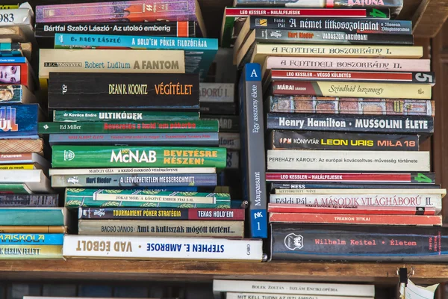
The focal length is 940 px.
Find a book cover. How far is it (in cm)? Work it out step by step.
Location: (162, 248)
Opposite edges: (63, 245), (262, 251)
Apparent size = sqrt((262 - 63)**2 + (251 - 245)**2) = 199 px
Real size ~ 22.6 cm
Depth = focal length * real size / apparent size = 940 * 22.6 / 199 = 106.8 cm
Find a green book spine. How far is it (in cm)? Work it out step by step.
Location: (129, 126)
Opposite edges: (38, 129), (217, 126)
Apparent size = sqrt((217 - 38)**2 + (129 - 126)**2) = 179 px
Real size ~ 21.3 cm
Depth = focal length * real size / apparent size = 940 * 21.3 / 179 = 111.9 cm
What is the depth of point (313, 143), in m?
1.118
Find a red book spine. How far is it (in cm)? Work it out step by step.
Location: (355, 219)
Opposite edges: (269, 217), (440, 220)
Apparent size = sqrt((440 - 269)**2 + (220 - 217)**2) = 171 px
Real size ~ 20.0 cm
Depth = focal length * real size / apparent size = 940 * 20.0 / 171 = 109.9 cm
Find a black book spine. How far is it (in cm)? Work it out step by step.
Location: (349, 185)
Opposite edges: (269, 184), (440, 187)
Apparent size = sqrt((440 - 269)**2 + (187 - 184)**2) = 171 px
Real size ~ 20.1 cm
Depth = focal length * real size / apparent size = 940 * 20.1 / 171 = 110.5 cm
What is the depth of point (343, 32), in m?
1.141
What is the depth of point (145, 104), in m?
1.120
